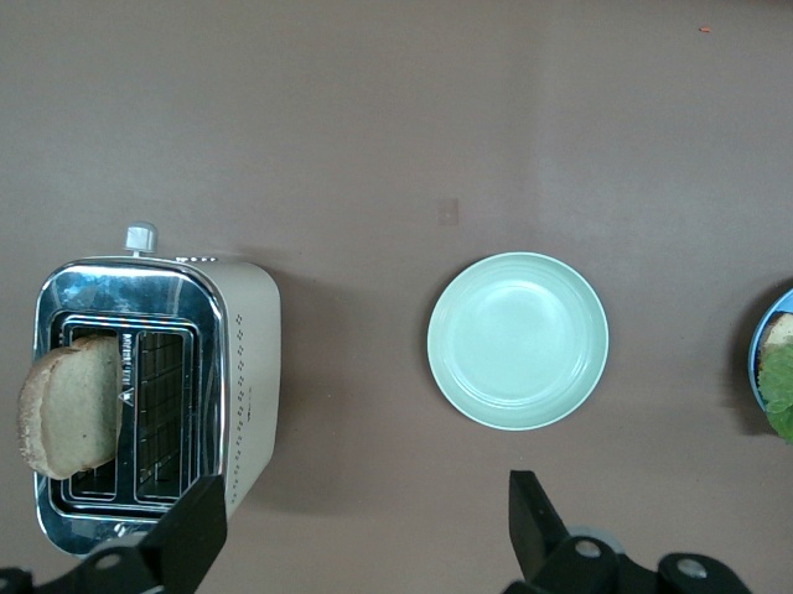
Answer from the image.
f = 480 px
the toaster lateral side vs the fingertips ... Left.
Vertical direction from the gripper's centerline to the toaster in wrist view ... Up.
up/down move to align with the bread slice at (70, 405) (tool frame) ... Down by 3 cm.
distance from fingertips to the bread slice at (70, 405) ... 30 cm.
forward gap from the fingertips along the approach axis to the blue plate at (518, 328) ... 38 cm.
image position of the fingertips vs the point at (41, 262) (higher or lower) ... Lower.
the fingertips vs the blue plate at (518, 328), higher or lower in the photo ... Lower.
